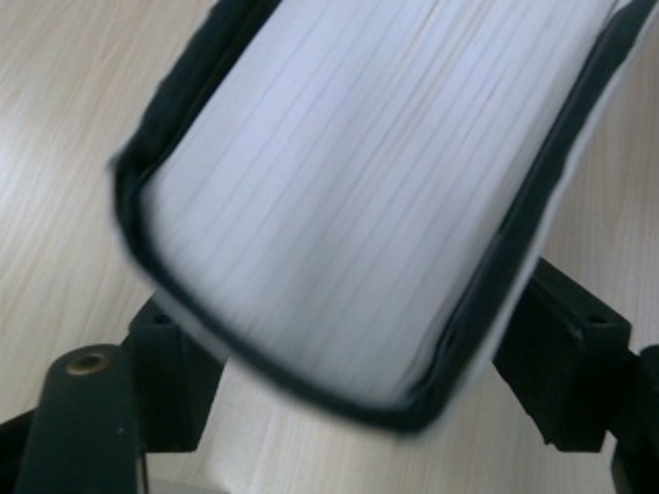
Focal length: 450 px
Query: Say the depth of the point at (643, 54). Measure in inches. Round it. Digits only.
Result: 12
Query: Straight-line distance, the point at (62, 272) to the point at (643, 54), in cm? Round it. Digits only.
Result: 40
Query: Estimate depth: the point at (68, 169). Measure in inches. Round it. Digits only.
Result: 12
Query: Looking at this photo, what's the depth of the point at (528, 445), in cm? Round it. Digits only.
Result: 22
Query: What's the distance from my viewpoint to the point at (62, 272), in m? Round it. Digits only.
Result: 0.27
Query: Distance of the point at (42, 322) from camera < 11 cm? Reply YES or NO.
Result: NO
